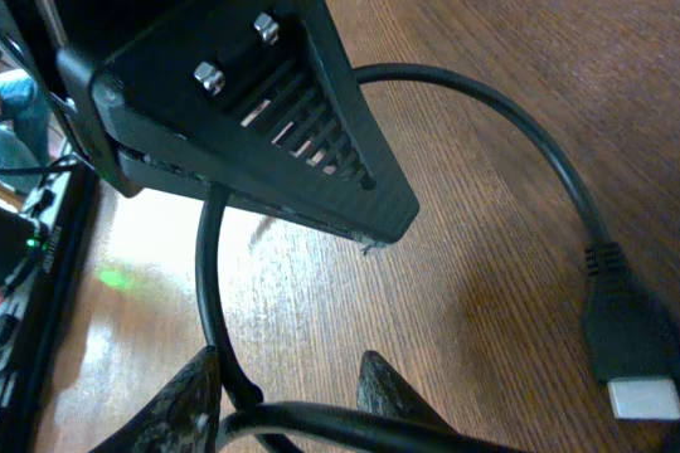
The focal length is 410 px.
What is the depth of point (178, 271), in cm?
27.0
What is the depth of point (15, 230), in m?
0.32
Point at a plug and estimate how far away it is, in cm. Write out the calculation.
Location: (630, 329)
Edge pixels: (609, 243), (652, 419)
Span in the image = √((652 − 609)² + (419 − 243)²) = 181 px
Real span ≈ 5.2 cm
Distance = focal length × real span ÷ span in the image = 410 × 5.2 ÷ 181 = 11.8 cm
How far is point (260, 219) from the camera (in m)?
0.25
